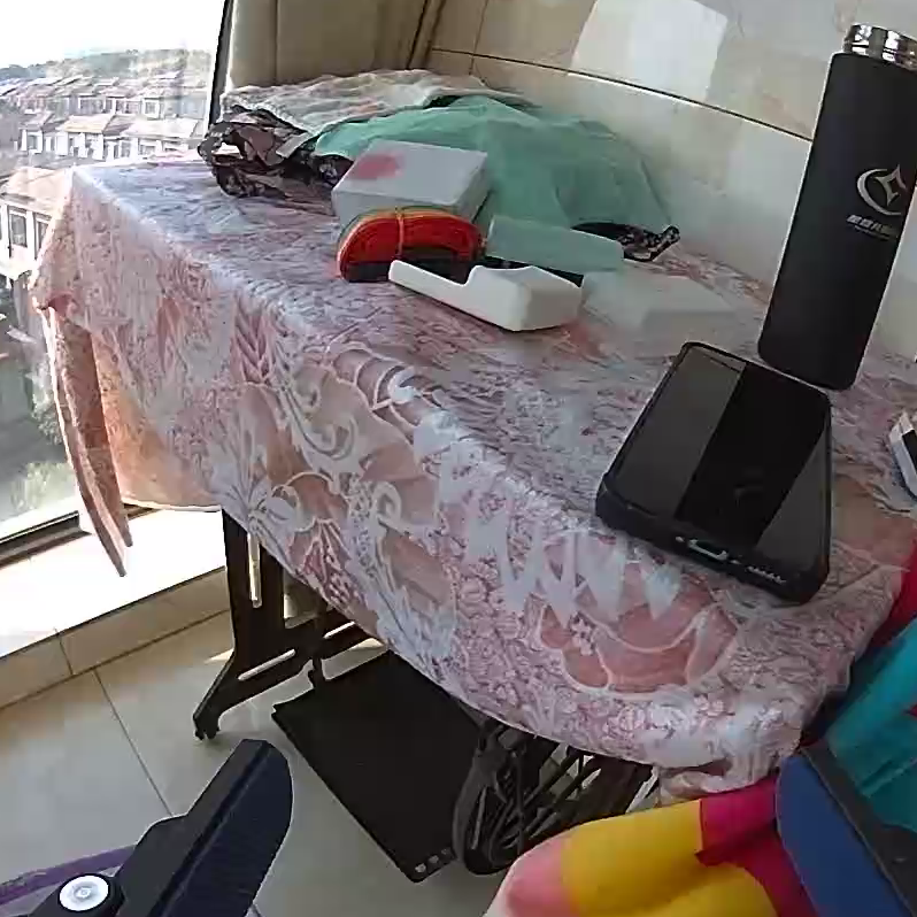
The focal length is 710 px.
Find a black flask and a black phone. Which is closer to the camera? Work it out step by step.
Black flask: at (846, 208), depth ~ 31.5 cm
Black phone: at (719, 472), depth ~ 24.0 cm
Compare the depths: 24.0 < 31.5
Closer: black phone
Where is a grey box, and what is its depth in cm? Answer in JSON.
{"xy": [411, 182], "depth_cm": 40.0}
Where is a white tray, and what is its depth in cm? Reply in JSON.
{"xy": [486, 291], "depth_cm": 30.7}
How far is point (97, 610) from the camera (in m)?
0.895
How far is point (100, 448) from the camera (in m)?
0.722
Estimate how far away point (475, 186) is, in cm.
41.1
